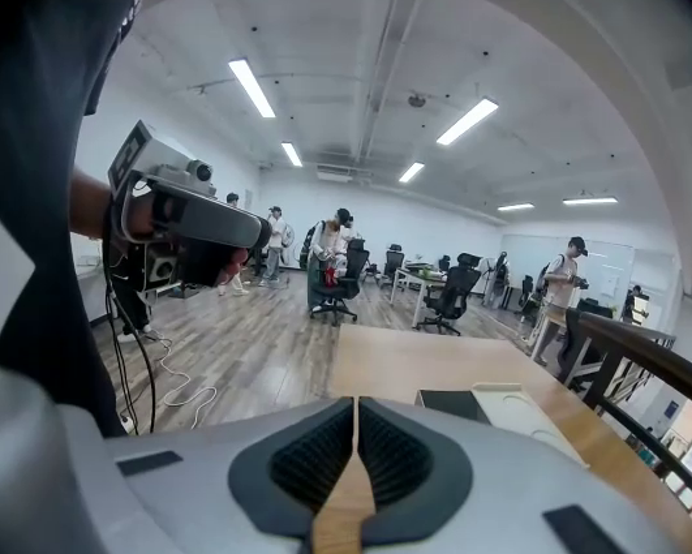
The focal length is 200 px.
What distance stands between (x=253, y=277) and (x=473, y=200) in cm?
654.6

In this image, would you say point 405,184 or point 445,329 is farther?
point 405,184

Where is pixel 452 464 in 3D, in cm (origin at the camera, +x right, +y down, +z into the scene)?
(3.2, 5.6, 3.9)

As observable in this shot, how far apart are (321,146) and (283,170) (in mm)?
1456

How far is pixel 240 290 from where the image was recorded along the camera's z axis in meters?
3.342

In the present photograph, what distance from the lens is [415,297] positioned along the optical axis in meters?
4.617

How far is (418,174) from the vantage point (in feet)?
16.819

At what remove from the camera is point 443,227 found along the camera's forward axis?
5.426m

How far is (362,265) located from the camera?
270.5 cm

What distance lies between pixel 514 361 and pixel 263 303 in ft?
10.365

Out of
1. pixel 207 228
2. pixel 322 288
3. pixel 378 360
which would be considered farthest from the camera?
pixel 322 288

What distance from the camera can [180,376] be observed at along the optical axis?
118.2 cm

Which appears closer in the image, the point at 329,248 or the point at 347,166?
the point at 329,248

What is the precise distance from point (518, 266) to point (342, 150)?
227.57 inches

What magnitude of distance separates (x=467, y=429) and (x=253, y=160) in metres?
6.088

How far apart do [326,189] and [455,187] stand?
12.339 ft

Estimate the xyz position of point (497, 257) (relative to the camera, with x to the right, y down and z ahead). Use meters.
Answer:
(4.879, -0.744, 5.462)

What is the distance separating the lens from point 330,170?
16.672 feet

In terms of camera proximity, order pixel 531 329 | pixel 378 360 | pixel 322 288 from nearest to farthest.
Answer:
pixel 378 360, pixel 322 288, pixel 531 329

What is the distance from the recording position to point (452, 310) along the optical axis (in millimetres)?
2409

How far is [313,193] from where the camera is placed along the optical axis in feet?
17.541

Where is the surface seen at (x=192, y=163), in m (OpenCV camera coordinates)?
(-0.165, -0.126, 0.171)

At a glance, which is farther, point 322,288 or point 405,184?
point 405,184
